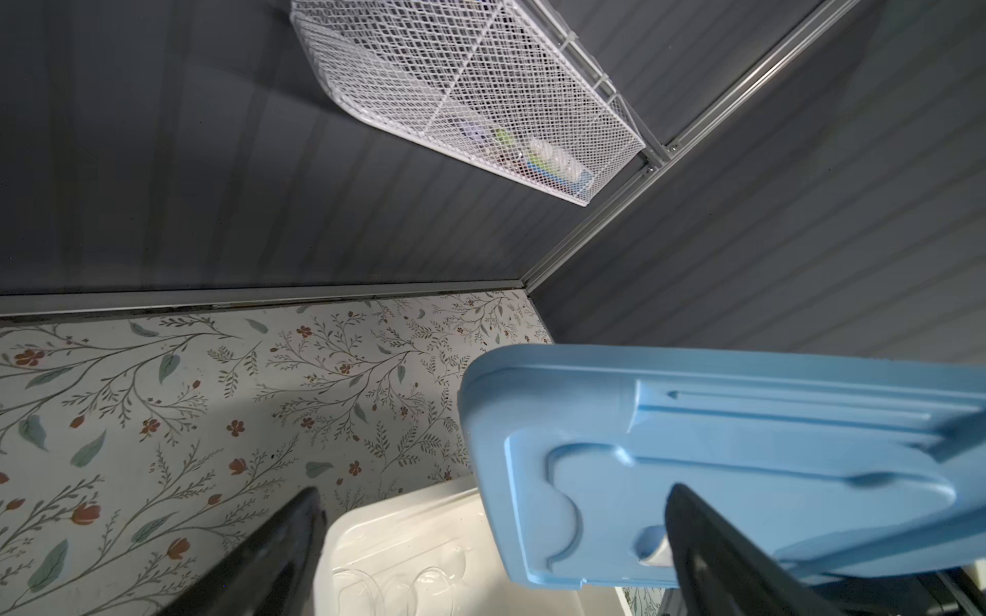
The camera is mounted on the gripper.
### Along the camera's depth axis, is the white bin at (x=409, y=559) closer or farther than the light-blue lid at (x=576, y=430)?
farther

### So in this frame, is the gripper off to the right or the left of the light-blue lid at (x=576, y=430)?
left

### If someone slid the light-blue lid at (x=576, y=430) over to the white bin at (x=409, y=559), would it travel up or down in the frame?
down

### Which way along the image's horizontal axis does the white bin at (x=409, y=559) need to go to meet the light-blue lid at (x=576, y=430)? Reply with left or right.
right

